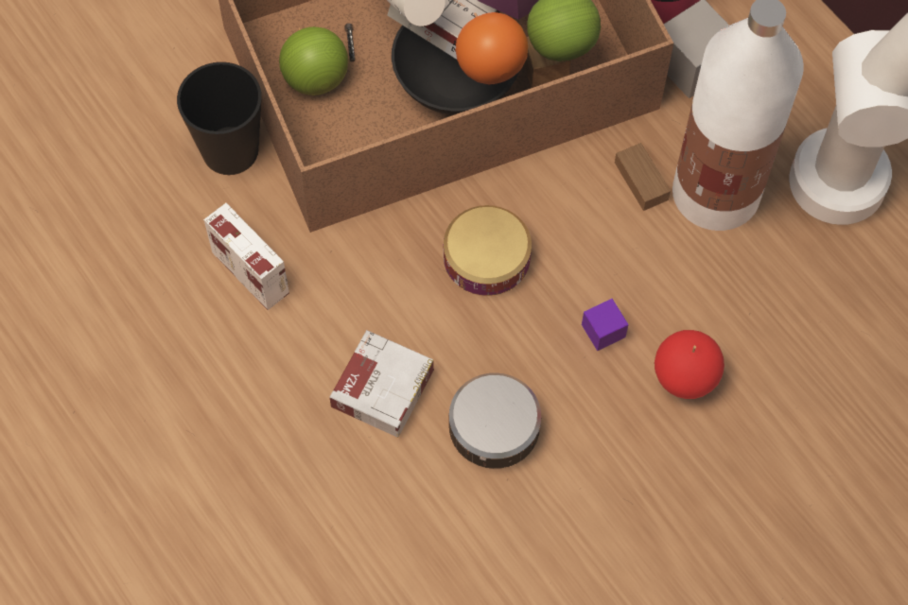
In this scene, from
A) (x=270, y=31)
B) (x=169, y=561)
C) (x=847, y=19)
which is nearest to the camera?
(x=169, y=561)

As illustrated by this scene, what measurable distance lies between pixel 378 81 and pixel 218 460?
43.6 centimetres

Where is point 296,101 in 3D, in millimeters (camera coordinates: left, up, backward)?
(160, 205, -1812)

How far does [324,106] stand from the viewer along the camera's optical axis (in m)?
1.809

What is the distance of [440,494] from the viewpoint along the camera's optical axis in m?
1.635

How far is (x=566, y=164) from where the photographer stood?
178.5 centimetres

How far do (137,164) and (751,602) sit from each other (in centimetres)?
73.7

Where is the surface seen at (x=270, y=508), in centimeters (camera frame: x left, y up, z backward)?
(16.8, -18.8, -162.8)

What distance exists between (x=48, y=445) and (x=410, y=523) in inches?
13.58

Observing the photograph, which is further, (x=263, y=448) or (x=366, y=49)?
(x=366, y=49)

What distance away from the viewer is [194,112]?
68.66 inches

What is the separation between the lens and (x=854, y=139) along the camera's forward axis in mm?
1623

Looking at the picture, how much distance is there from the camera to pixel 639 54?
1700mm

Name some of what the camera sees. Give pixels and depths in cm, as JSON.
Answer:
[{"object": "can", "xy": [487, 250], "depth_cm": 170.4}, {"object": "block", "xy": [642, 177], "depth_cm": 175.7}]

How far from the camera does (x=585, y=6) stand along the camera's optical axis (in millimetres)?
1714

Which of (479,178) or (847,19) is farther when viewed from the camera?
(847,19)

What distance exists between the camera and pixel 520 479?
5.385ft

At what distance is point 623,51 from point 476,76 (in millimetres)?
208
